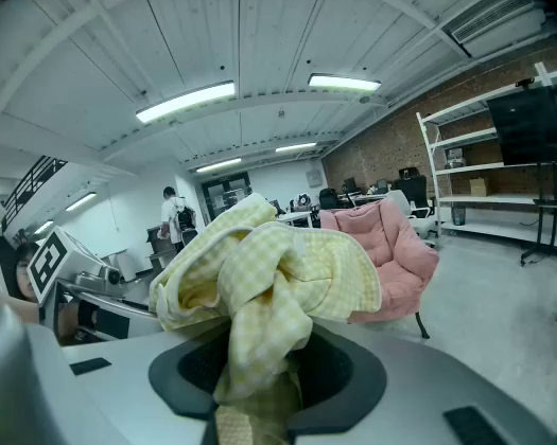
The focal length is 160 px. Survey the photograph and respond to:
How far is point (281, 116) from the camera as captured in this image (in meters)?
3.230

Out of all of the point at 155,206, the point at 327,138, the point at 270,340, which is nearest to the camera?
the point at 270,340

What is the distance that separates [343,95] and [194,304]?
12.806ft

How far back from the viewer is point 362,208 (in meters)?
1.268

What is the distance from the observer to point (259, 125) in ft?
11.260

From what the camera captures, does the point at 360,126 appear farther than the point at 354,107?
Yes

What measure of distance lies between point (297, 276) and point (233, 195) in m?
5.737

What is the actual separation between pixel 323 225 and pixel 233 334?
1.231 meters

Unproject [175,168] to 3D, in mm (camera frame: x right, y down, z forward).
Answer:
(-2486, -1355, 3439)

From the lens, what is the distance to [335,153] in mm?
5496

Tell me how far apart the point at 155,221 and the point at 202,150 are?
2.126 m

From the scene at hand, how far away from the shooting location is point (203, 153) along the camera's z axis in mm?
3903

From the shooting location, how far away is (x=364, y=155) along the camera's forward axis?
4237 millimetres

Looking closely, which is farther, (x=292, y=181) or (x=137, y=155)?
(x=292, y=181)

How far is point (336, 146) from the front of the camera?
5078 millimetres

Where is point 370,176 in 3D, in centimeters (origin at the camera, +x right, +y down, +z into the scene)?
(261.8, -134.1, 421.0)

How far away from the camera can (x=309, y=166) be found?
579.3cm

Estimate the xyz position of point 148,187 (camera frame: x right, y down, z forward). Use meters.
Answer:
(-3.035, -0.896, 3.103)

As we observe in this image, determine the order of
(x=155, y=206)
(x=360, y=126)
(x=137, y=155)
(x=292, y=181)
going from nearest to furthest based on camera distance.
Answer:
(x=137, y=155) → (x=155, y=206) → (x=360, y=126) → (x=292, y=181)

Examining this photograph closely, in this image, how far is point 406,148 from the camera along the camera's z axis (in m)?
2.885

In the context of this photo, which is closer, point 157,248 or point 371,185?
point 157,248

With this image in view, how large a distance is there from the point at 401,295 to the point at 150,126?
11.945 feet

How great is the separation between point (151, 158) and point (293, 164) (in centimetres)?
434.3
